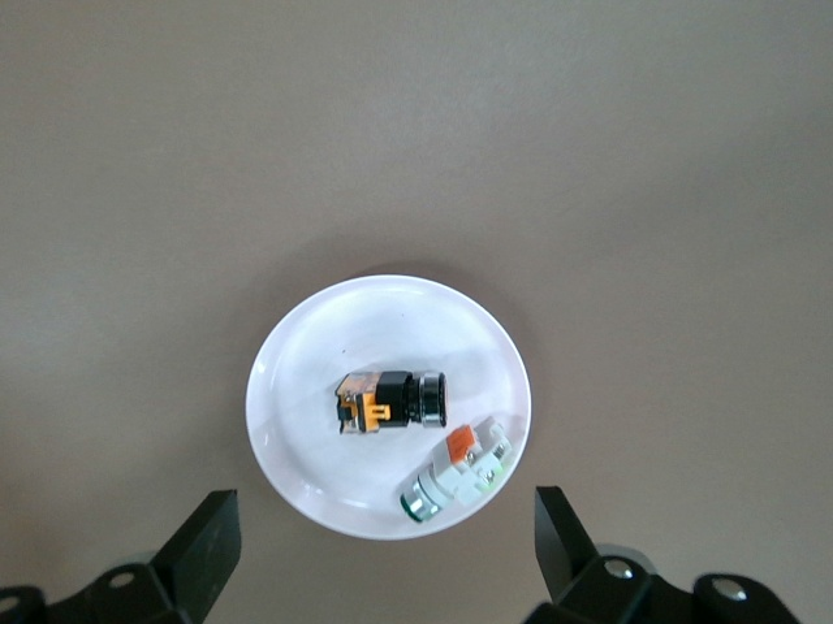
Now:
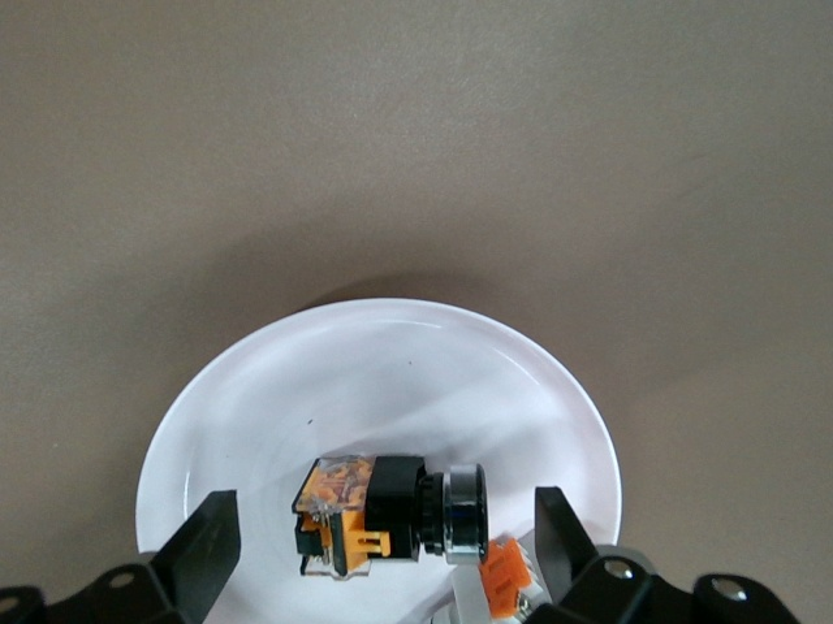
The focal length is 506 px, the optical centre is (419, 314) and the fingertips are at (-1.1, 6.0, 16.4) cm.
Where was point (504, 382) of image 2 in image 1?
[460, 328]
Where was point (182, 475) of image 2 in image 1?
[271, 383]
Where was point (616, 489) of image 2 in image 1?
[527, 392]
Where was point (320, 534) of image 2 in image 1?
[351, 409]
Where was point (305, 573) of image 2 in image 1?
[342, 432]
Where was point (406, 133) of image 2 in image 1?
[396, 182]
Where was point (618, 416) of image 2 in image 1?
[532, 350]
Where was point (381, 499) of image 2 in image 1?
[385, 387]
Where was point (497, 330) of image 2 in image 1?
[454, 295]
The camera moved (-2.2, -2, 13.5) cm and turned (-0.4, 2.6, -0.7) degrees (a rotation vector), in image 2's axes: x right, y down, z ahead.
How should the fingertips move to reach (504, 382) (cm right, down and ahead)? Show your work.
Same point in image 1: (460, 328)
Lens distortion: small
With the camera's turn undone = (460, 328) rotated by (0.4, -2.6, 0.7) degrees = (437, 325)
Parallax in x = 437 - 504 = -67 px
Pixels from centre = 437 - 419 = 18 px
Depth = (focal length * move right - pixels from centre * move ahead) / parallax = (506 * (-2.2) - 18 * 13.5) / (-67) = (-1113.2 - 243) / (-67) = -1356.2 / (-67) = 20.2 cm
Right of the camera = (x - centre x) * depth / focal length = (504 - 419) * 20.2 / 506 = 3.4 cm
Down from the camera = (y - centre y) * depth / focal length = (382 - 314) * 20.2 / 506 = 2.7 cm
From the fingertips = (right, down, depth) - fingertips = (3.4, 2.7, 20.2) - (-1.1, 6.0, 16.4) = (4.5, -3.3, 3.8) cm
Between the fingers? no
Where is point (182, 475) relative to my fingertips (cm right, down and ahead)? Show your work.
Same point in image 1: (271, 383)
Lens distortion: small
With the camera's turn undone = (271, 383) rotated by (0.4, -2.6, 0.7) degrees = (245, 378)
Parallax in y = 378 - 475 = -97 px
Pixels from centre = 378 - 314 = 64 px
Depth = (focal length * move down - pixels from centre * move ahead) / parallax = (506 * (-2) - 64 * 13.5) / (-97) = (-1012 - 864) / (-97) = -1876 / (-97) = 19.3 cm
Right of the camera = (x - centre x) * depth / focal length = (182 - 419) * 19.3 / 506 = -9.0 cm
Down from the camera = (y - centre y) * depth / focal length = (475 - 314) * 19.3 / 506 = 6.1 cm
From the fingertips = (right, down, depth) - fingertips = (-9.0, 6.1, 19.3) - (-1.1, 6.0, 16.4) = (-7.9, 0.1, 2.9) cm
Between the fingers? no
